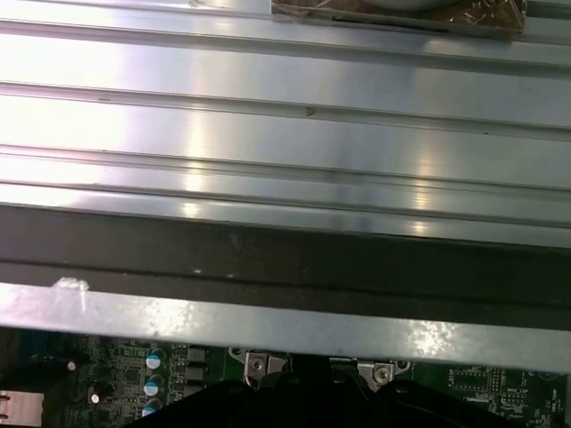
distance camera the point at [424, 49]
Around 0.231m.
distance camera the point at [101, 39]
Around 0.230m.
distance camera the point at [490, 128]
Around 0.233m.
